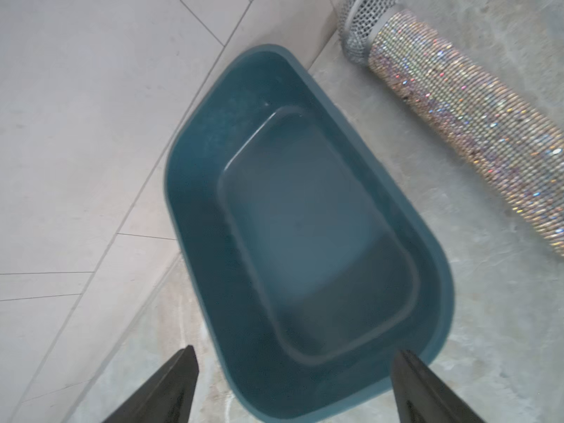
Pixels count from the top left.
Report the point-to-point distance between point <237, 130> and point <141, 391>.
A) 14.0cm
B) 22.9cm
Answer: B
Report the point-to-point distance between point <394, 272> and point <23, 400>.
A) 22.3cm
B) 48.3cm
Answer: B
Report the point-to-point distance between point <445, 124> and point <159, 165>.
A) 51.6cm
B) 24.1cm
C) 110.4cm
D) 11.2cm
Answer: B
